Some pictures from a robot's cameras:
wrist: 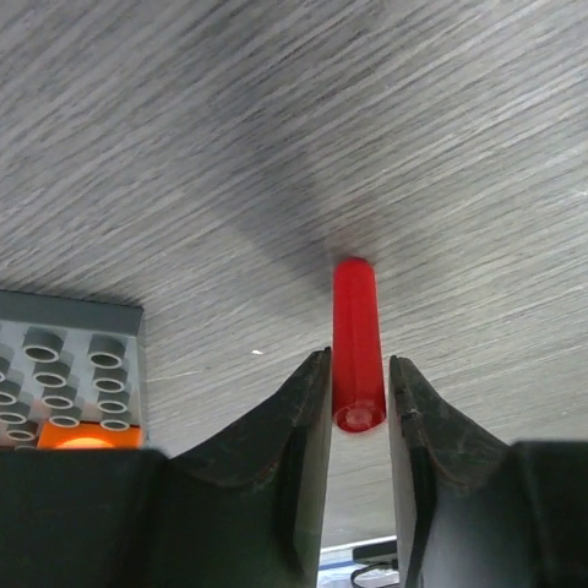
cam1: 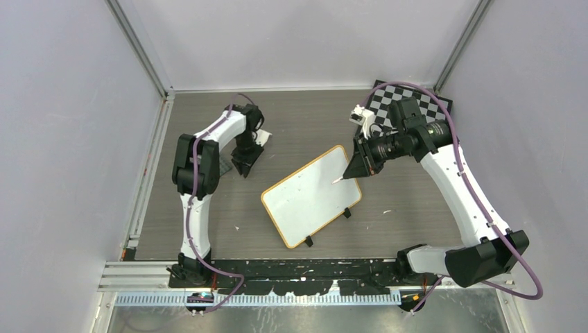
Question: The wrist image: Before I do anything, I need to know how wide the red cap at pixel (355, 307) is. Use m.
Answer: 0.011

